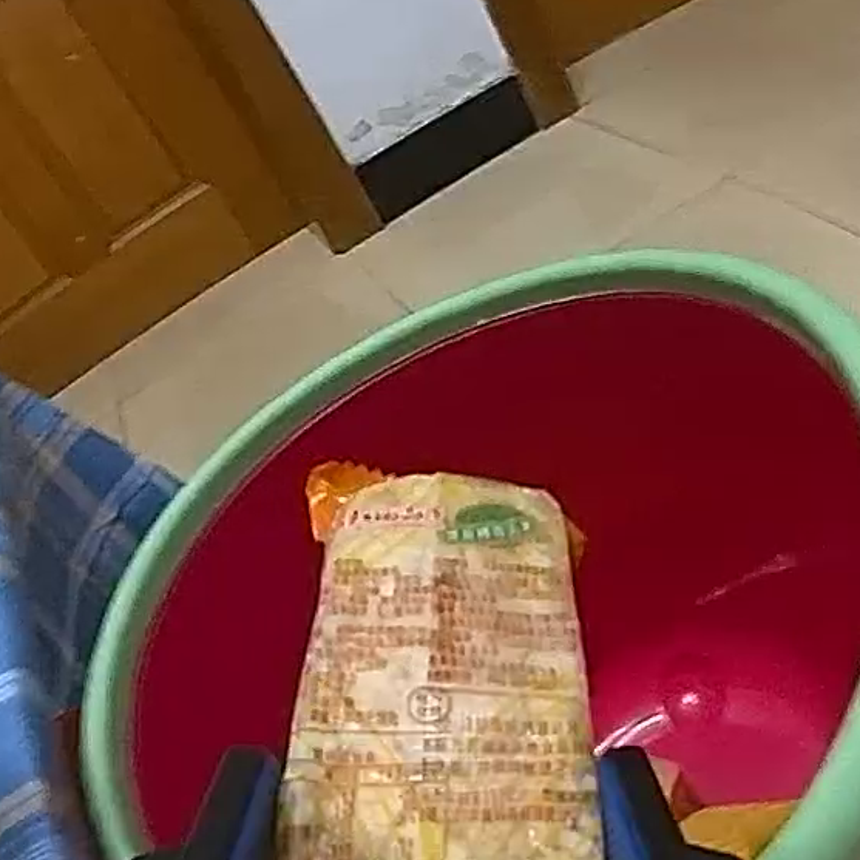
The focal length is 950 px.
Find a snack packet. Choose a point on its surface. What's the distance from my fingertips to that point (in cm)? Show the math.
Where the fingertips would meet: pixel (438, 796), depth ≈ 12.9 cm
Snack packet: pixel (440, 782), depth ≈ 11.1 cm
Ahead = object depth − fingertip depth = 11.1 − 12.9 = -1.8 cm
Right of the fingertips ≈ 0.0 cm
Down from the fingertips ≈ -0.7 cm
Distance = √(ahead² + right² + down²) = √((-1.8)² + 0.0² + (-0.7)²) = 1.9 cm
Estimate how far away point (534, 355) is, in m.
0.318
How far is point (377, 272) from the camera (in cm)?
155.0
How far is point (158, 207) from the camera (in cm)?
168.8
